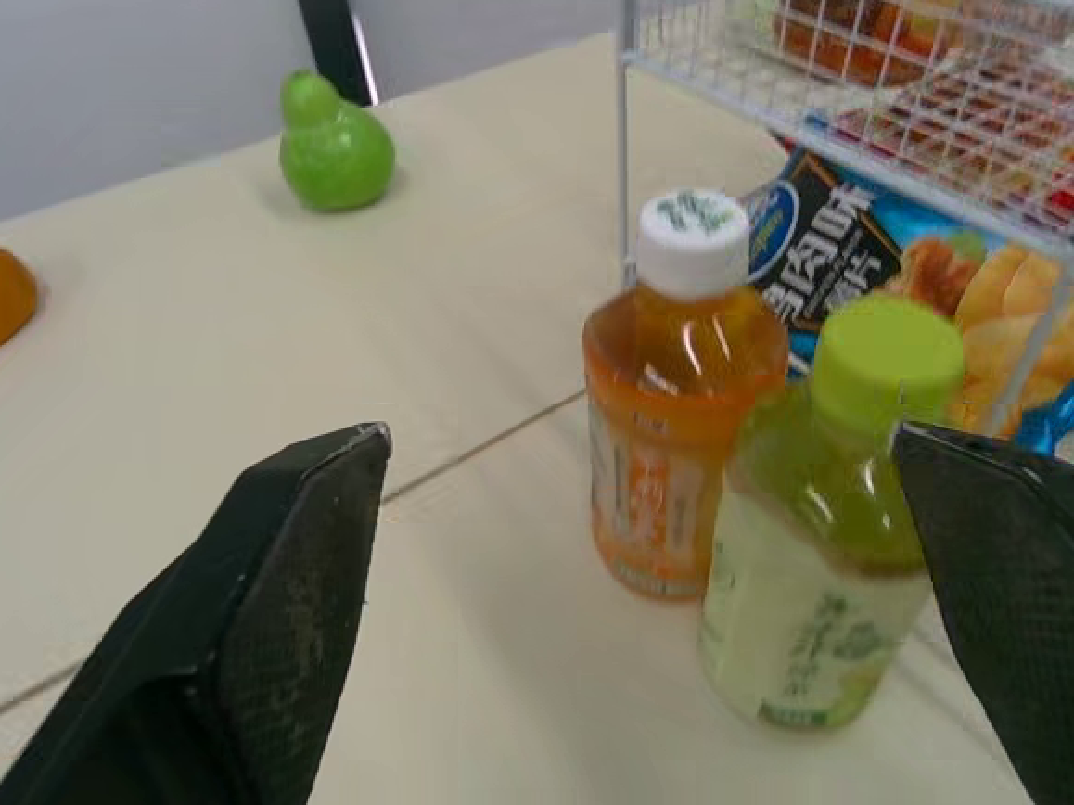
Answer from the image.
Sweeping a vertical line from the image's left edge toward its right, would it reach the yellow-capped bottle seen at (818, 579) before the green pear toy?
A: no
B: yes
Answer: A
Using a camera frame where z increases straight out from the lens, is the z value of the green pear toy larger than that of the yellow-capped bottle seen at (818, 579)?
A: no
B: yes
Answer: B
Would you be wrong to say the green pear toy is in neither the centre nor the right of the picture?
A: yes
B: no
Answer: B
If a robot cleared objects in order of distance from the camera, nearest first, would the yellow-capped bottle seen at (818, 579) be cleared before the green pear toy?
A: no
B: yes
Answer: B
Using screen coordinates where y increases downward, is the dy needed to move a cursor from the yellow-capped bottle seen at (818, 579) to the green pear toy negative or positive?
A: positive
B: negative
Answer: B
